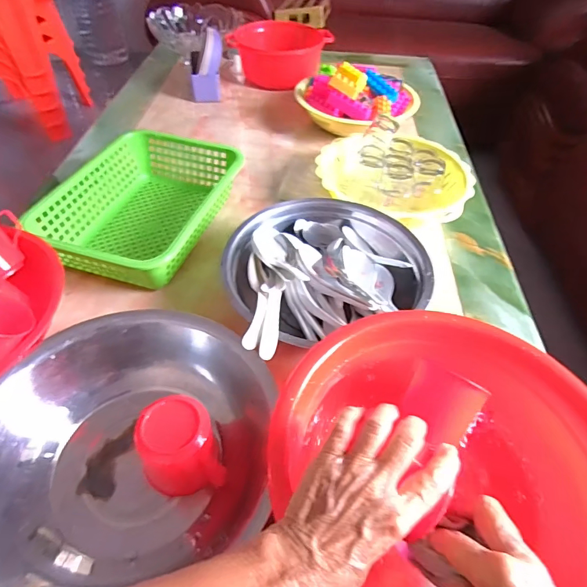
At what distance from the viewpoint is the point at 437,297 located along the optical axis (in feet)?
1.975

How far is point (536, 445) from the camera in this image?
1.312ft

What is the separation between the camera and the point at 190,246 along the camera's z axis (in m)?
0.607

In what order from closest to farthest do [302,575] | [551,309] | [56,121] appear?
1. [302,575]
2. [551,309]
3. [56,121]

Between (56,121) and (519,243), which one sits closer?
(519,243)

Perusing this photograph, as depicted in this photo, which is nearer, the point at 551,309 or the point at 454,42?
the point at 551,309

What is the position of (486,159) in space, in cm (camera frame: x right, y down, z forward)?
(62.8, -43.6, 136.9)

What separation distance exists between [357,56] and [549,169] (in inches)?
24.04

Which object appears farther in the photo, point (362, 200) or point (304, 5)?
point (304, 5)

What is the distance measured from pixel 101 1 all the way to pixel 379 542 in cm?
287.6

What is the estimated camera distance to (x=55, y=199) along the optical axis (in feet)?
1.973

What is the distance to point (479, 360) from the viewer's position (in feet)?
1.441

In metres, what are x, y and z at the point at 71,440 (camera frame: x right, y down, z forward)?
(-0.228, 0.151, 0.433)

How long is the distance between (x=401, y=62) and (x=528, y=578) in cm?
123.0

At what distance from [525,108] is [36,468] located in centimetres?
158.0

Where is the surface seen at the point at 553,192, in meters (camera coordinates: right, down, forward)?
(0.689, -0.267, 1.117)

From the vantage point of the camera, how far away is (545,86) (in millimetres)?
1358

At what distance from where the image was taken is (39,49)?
1607mm

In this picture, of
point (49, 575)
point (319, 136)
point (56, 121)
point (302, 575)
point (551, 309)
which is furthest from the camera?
point (56, 121)

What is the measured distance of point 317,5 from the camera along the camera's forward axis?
1610 mm

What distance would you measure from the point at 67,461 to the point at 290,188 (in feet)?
1.697

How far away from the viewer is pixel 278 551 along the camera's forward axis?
26.2 centimetres
